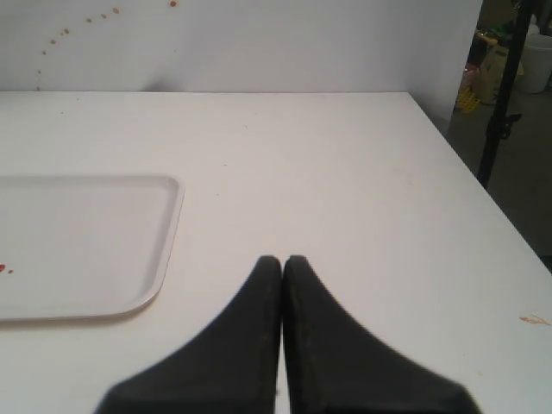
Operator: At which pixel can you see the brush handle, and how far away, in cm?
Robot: No brush handle in view
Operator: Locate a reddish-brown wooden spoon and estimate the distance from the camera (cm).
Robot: Not visible
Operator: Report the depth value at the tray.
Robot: 39.2cm
